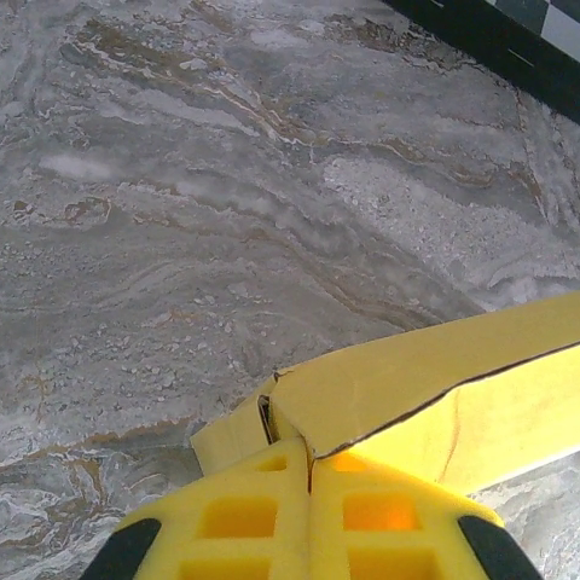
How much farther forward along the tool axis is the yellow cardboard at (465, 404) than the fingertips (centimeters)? It's 1.5 centimeters.
